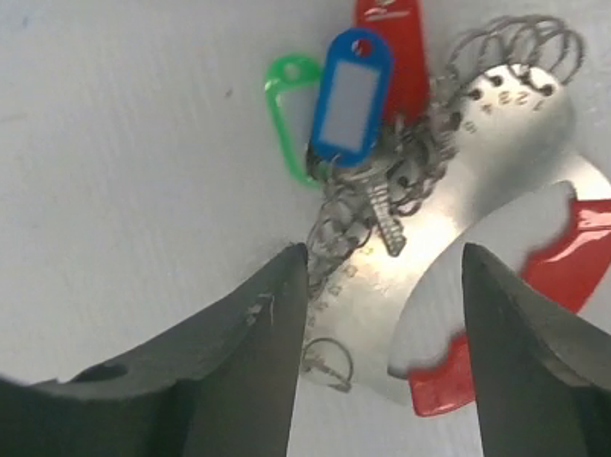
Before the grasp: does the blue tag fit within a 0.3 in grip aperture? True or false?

false

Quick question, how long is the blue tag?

It's about 2 in long.

